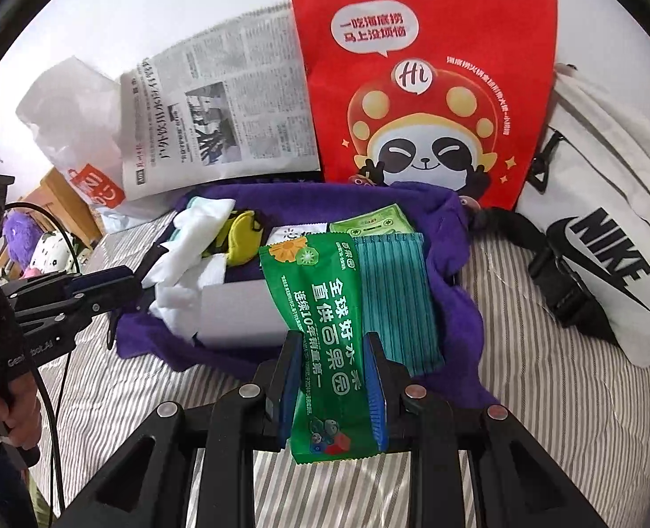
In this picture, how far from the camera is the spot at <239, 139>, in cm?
28.6
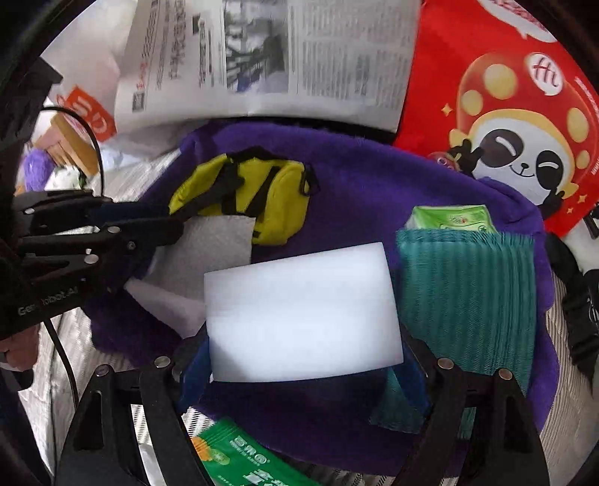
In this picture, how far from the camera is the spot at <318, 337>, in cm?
8.2
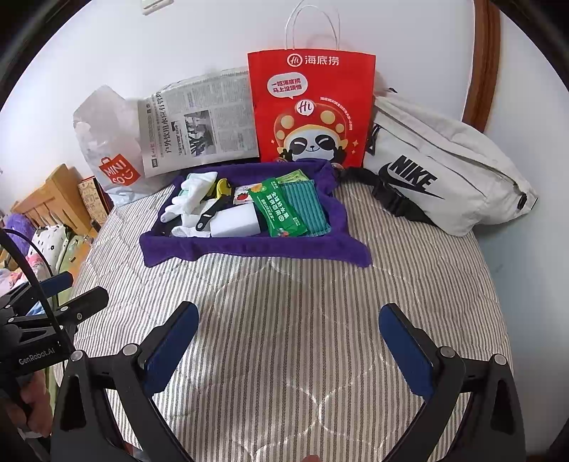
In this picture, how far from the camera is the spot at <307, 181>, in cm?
39.9
